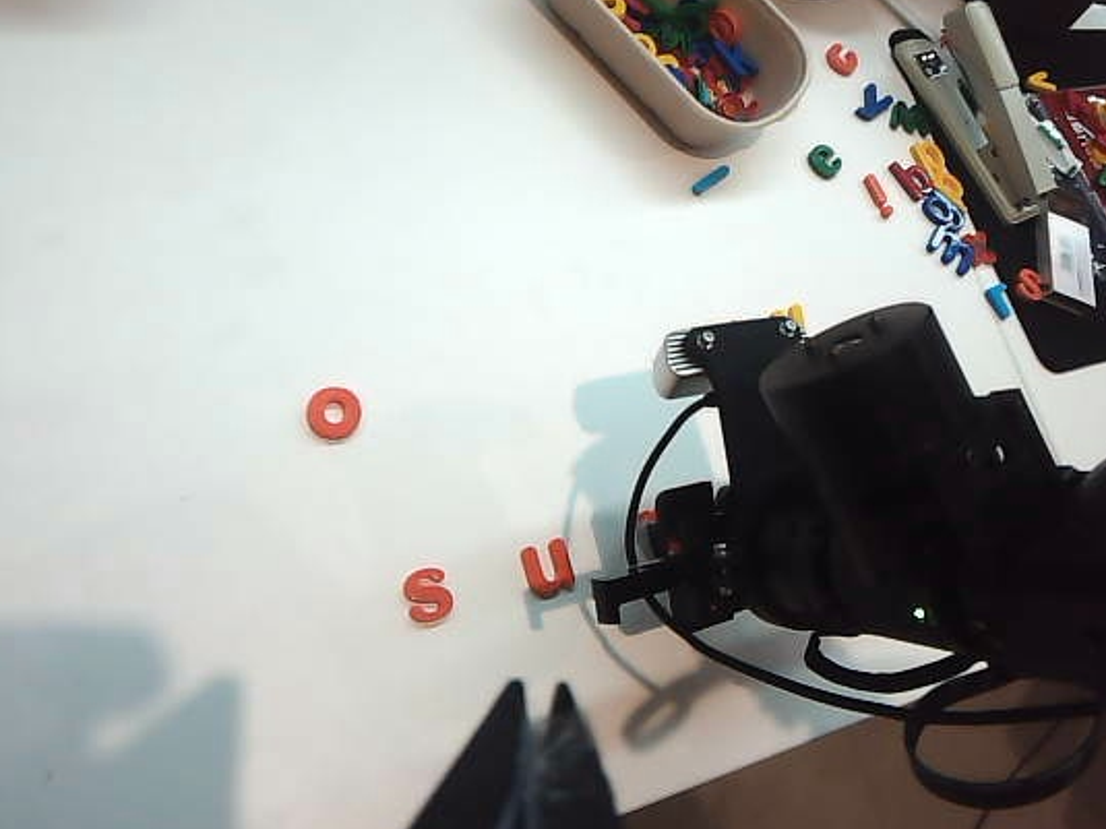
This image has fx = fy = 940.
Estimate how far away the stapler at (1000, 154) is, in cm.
70.0
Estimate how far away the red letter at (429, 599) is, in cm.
41.8
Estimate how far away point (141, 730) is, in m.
0.368
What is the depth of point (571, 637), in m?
0.445
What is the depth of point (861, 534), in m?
0.295
